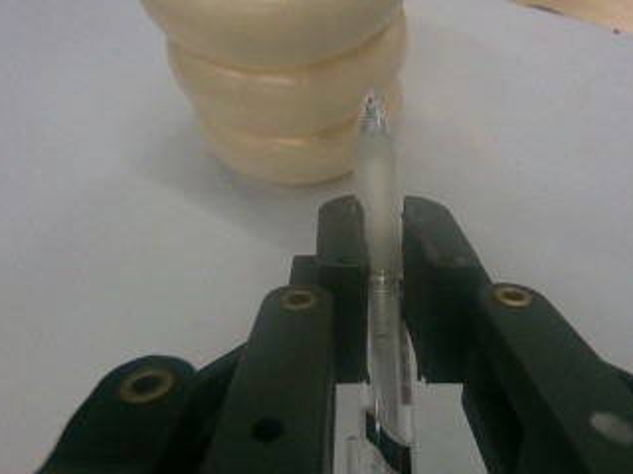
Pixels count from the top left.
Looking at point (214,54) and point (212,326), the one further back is point (212,326).
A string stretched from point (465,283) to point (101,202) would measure 19.2 cm.
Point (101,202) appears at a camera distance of 21.5 cm.
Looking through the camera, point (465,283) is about 7.7 cm away.
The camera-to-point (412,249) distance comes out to 9.0 cm.
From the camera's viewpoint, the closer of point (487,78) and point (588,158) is point (588,158).
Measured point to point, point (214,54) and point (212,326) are 10.4 cm apart.
